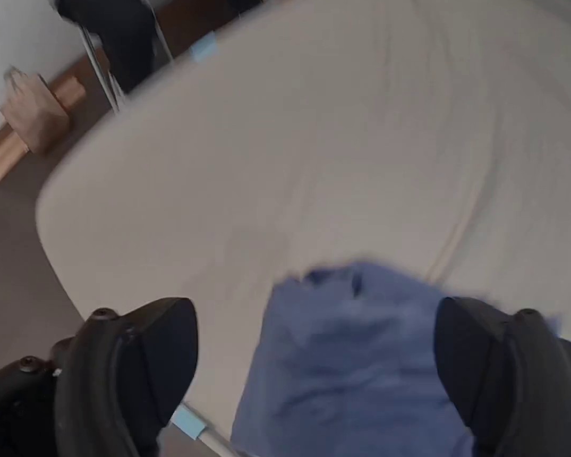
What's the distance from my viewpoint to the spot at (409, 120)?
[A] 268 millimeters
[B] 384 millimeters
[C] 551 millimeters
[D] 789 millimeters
B
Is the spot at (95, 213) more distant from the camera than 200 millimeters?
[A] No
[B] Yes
B
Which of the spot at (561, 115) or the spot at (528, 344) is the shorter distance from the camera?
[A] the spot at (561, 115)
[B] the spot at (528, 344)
B
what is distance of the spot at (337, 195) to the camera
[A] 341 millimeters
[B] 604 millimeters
A
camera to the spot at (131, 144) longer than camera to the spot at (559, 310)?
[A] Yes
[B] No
A
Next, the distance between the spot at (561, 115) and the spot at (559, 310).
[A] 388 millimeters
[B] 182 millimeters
A
